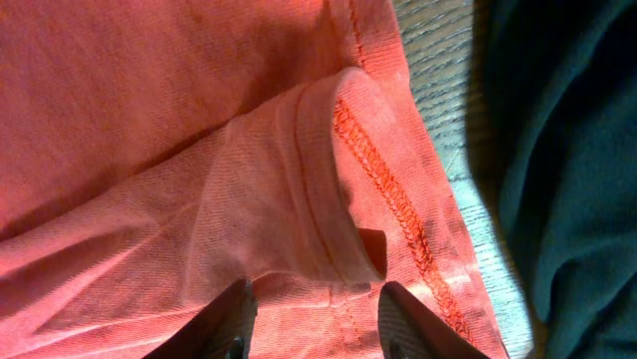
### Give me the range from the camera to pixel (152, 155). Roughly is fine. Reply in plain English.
Pixel (152, 155) appears at a camera distance of 0.10m.

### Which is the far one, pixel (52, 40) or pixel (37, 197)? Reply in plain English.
Of pixel (52, 40) and pixel (37, 197), the one with the larger depth is pixel (37, 197).

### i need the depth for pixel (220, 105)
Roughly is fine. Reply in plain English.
The camera sees pixel (220, 105) at a depth of 0.09m.

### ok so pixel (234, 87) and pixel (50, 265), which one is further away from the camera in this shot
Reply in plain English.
Comparing pixel (50, 265) and pixel (234, 87), the more distant object is pixel (50, 265).

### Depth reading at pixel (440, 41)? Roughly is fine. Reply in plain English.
From the lens, pixel (440, 41) is about 0.08m away.

